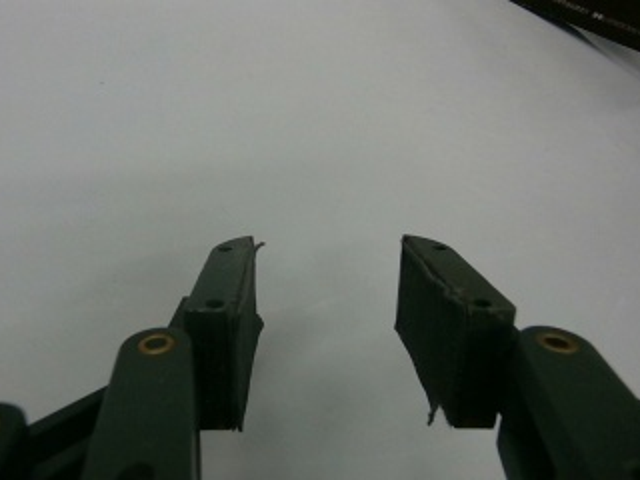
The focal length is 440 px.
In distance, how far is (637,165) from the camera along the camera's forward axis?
0.23 metres

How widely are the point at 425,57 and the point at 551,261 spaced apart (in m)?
0.12

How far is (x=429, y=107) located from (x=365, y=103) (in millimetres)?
33

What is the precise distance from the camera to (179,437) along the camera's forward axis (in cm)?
5.1

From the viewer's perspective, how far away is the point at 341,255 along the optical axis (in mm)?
152

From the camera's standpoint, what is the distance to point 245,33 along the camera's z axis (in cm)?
20.1

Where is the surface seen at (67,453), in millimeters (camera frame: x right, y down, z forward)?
(-36, 30, 59)

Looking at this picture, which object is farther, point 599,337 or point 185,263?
point 599,337

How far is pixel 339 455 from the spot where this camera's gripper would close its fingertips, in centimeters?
5.1

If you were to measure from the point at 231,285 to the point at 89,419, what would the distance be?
31 millimetres

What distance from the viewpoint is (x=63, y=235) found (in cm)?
12.7

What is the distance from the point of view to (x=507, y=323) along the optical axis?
72mm

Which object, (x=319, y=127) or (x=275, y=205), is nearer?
(x=275, y=205)

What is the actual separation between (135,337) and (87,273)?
6.7 centimetres

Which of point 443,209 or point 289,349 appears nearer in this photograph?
point 289,349

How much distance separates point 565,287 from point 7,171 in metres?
0.20

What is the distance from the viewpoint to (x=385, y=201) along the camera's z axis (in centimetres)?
17.1

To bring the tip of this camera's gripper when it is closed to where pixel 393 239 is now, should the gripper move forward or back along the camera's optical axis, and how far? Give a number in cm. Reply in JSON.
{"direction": "forward", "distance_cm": 4.9}

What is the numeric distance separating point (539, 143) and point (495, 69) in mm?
54

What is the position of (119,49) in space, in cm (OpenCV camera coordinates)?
(-8.3, -7.9, 17.3)

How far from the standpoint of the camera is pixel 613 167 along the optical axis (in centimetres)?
22.0

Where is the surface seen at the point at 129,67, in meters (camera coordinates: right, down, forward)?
(-0.077, -0.070, 0.169)

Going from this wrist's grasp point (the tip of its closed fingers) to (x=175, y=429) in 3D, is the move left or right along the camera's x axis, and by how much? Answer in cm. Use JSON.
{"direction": "left", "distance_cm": 2.0}

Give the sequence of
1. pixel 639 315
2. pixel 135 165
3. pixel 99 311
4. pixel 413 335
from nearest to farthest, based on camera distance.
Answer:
pixel 413 335
pixel 99 311
pixel 135 165
pixel 639 315

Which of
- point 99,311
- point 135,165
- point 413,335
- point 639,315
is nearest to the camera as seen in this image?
point 413,335

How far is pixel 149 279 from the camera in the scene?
0.419ft

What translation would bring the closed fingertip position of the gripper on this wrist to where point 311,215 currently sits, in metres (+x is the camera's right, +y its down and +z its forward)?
(-0.006, -0.016, 0.044)
